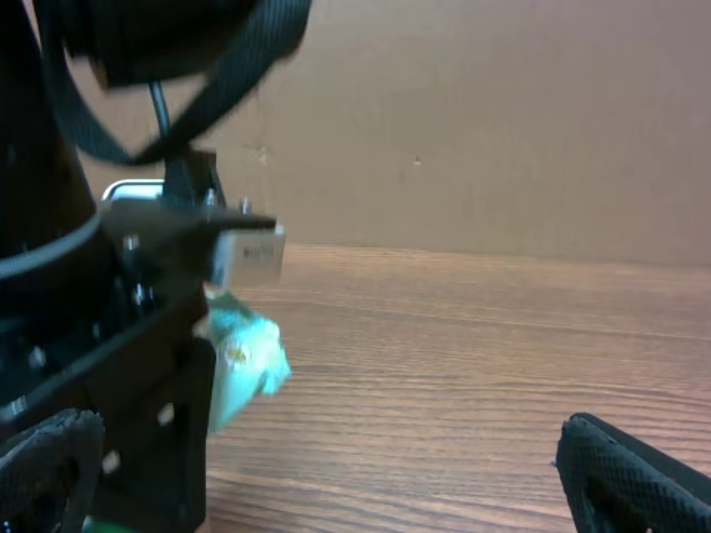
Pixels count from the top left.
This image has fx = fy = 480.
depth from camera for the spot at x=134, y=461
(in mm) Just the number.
149
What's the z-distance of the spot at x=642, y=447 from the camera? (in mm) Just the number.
79
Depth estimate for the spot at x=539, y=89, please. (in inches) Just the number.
21.1
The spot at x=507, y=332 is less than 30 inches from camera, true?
yes
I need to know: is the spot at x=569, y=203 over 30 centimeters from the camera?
yes
